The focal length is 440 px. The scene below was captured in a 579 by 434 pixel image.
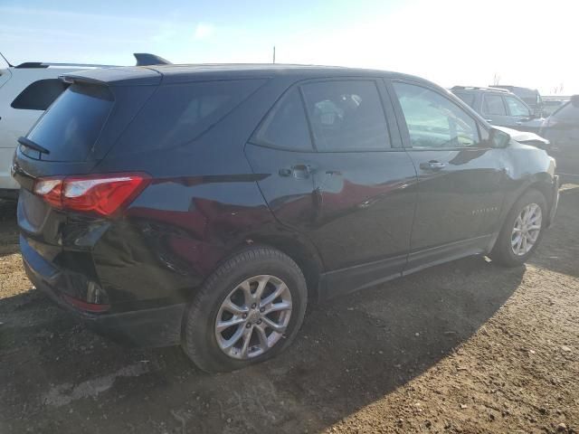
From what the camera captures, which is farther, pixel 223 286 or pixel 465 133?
pixel 465 133

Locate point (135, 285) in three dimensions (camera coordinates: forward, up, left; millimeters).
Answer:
(2186, -340, 768)

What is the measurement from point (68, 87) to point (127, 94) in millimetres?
756

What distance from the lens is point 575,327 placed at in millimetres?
3301

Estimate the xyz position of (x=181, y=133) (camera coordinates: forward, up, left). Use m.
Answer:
(2.29, 0.44, 0.56)

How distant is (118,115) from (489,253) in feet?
11.8

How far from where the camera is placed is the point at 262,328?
267 centimetres

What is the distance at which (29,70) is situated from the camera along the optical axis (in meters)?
5.16

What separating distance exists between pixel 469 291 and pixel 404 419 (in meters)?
1.81

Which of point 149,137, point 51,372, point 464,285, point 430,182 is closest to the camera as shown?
point 149,137

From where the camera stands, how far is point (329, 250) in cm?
286

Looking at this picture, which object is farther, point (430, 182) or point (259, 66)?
point (430, 182)

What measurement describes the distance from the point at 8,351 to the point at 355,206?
7.84 feet

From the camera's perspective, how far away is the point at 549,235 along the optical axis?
5.54 metres

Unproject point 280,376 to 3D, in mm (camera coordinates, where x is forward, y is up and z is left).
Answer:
(2656, -966, 57)

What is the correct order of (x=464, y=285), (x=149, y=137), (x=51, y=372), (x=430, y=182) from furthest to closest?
(x=464, y=285), (x=430, y=182), (x=51, y=372), (x=149, y=137)

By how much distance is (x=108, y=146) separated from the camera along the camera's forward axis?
2.13m

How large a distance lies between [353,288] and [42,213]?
6.55 feet

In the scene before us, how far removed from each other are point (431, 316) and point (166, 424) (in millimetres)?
2101

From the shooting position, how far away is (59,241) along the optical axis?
85.4 inches

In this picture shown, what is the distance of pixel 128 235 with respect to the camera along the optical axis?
2.10 meters

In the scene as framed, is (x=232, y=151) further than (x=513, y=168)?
No

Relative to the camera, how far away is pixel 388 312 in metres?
3.43
